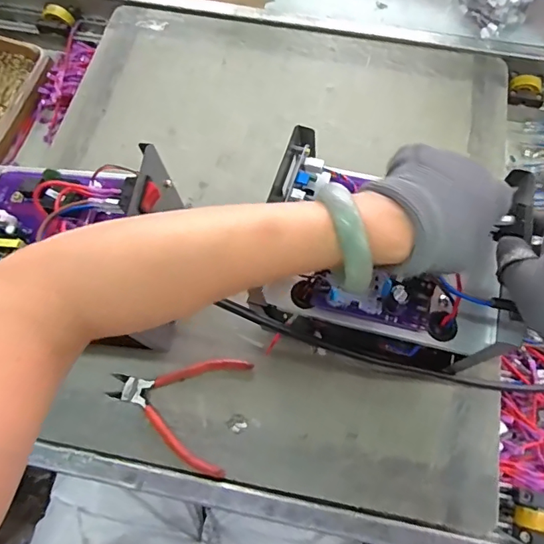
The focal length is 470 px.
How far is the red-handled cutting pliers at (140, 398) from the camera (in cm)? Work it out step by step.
Edges: (116, 375), (223, 477)
Physical span across the view ≈ 15.4 cm
Span in the image = √((223 − 116)² + (477 − 375)²) = 148 px
Distance from the camera = focal length × physical span ÷ span in the image = 470 × 15.4 ÷ 148 = 48.9 cm
